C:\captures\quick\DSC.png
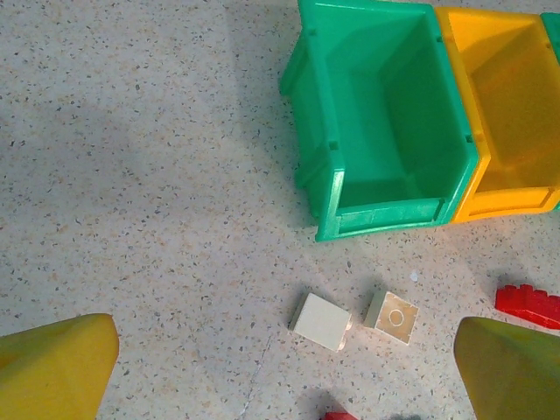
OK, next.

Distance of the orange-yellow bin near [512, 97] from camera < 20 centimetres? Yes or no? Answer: No
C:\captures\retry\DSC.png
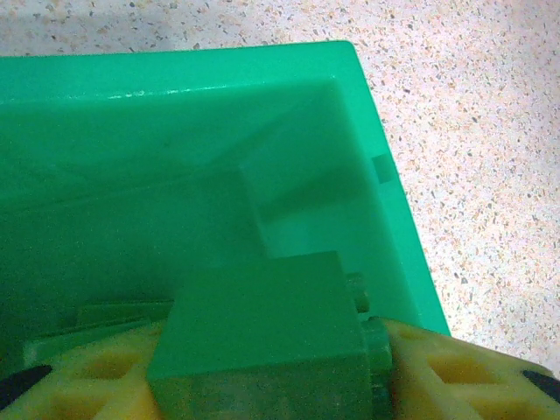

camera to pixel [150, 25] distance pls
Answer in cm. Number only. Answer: 15.0
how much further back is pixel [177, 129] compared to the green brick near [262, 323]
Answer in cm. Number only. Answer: 3.0
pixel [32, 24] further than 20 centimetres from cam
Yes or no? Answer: No
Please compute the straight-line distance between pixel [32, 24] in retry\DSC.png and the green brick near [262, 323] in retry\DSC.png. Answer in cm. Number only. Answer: 14.8
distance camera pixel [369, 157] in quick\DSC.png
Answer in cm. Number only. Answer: 32.1
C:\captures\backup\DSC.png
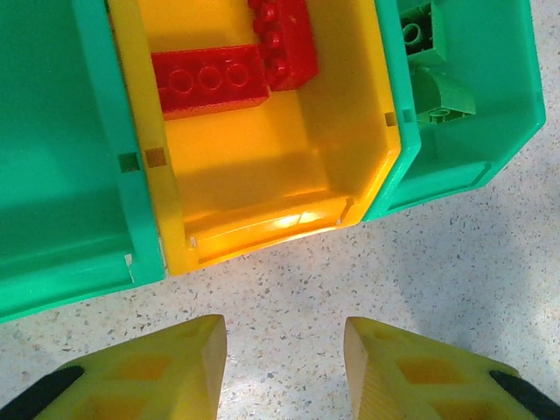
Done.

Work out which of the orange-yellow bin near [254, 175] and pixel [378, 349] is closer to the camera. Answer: pixel [378, 349]
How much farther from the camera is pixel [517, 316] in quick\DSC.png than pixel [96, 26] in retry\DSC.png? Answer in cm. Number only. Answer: 17.3
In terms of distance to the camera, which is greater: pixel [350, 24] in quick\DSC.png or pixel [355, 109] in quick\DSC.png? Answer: pixel [355, 109] in quick\DSC.png
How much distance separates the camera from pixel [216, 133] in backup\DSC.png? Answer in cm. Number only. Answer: 21.1
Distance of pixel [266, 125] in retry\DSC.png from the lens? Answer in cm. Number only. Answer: 11.3
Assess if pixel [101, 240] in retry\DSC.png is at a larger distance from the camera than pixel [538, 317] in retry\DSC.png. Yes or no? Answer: No
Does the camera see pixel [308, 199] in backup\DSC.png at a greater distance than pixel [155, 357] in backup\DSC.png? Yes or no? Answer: Yes
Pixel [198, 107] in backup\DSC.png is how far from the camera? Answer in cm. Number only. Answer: 18.5
